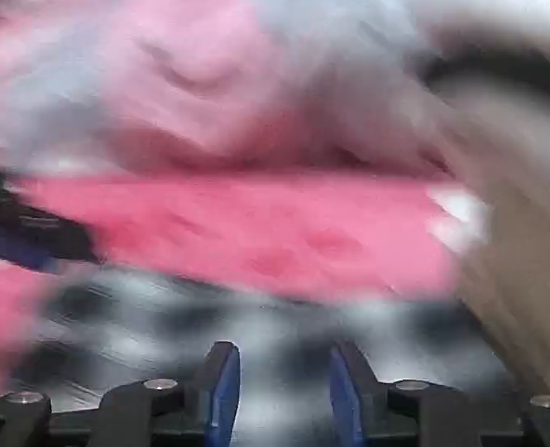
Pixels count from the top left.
**Question:** please estimate depth for the spot at pixel [275, 181]
Answer in a sentence.
**Answer:** By my estimate, the spot at pixel [275, 181] is 65.3 centimetres from the camera.

**Question:** Is distance camera to the spot at pixel [179, 99] smaller than 100 centimetres? Answer yes or no.
**Answer:** Yes.

**Question:** which is nearer, the spot at pixel [347, 127] or the spot at pixel [421, 338]
Answer in a sentence.
**Answer:** Between the spot at pixel [347, 127] and the spot at pixel [421, 338], the one closer to the camera is the spot at pixel [421, 338].

**Question:** The spot at pixel [275, 181] from the spot at pixel [437, 258], distance? Answer in a sentence.
**Answer:** Measured point to point, the spot at pixel [275, 181] and the spot at pixel [437, 258] are 21.8 centimetres apart.

**Question:** For this photo, is the spot at pixel [437, 258] or the spot at pixel [496, 285] closer to the camera? Answer in a sentence.
**Answer:** The nearer to the camera, of the spot at pixel [437, 258] and the spot at pixel [496, 285], is the spot at pixel [496, 285].

**Question:** Quick one: depth of the spot at pixel [346, 257]? Answer in a sentence.
**Answer:** The image puts the spot at pixel [346, 257] at a depth of 49.4 centimetres.

**Question:** In three-dimensional space, how far apart are the spot at pixel [496, 285] and the spot at pixel [347, 127]? Answer in a sentence.
**Answer:** The 3D distance between the spot at pixel [496, 285] and the spot at pixel [347, 127] comes to 36.7 centimetres.

